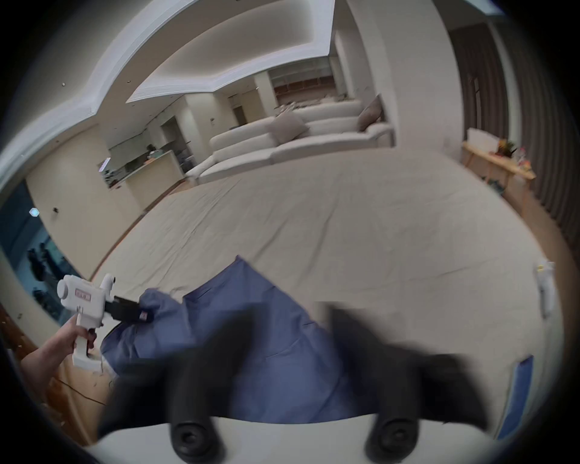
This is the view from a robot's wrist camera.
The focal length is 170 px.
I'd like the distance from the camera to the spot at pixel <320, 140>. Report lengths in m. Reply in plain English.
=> Looks like 1.64 metres.
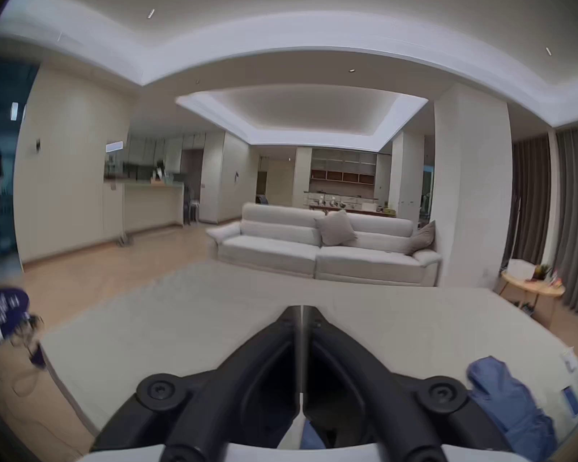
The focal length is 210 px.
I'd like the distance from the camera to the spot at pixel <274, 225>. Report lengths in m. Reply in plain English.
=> Looks like 2.73 metres.
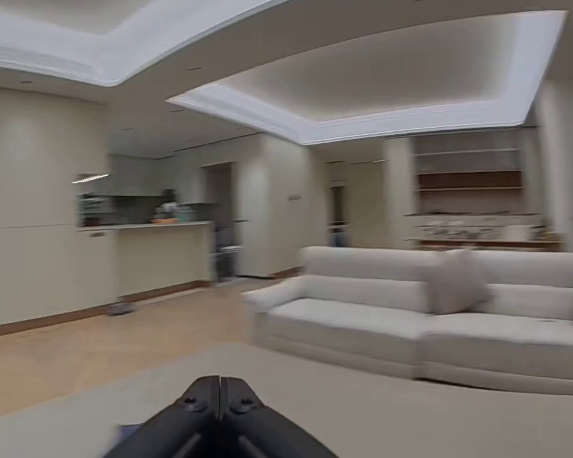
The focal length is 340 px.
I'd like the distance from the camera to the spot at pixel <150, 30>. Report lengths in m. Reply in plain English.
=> Looks like 2.42 metres.
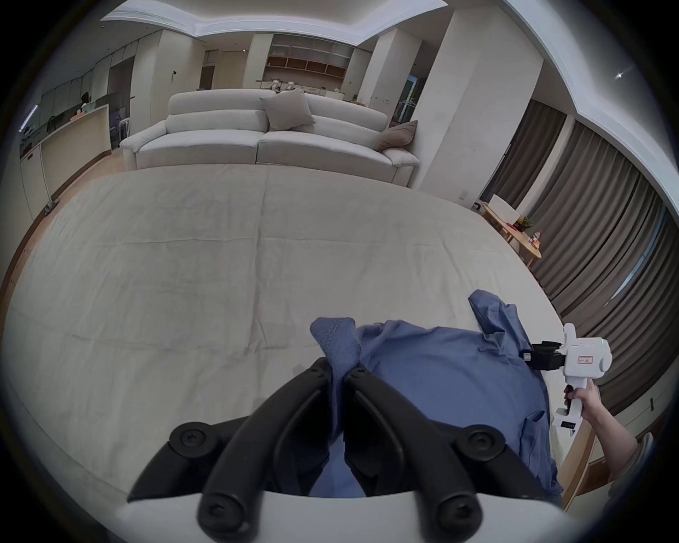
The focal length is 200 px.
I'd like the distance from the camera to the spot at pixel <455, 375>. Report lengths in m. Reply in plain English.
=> Looks like 0.21 metres.
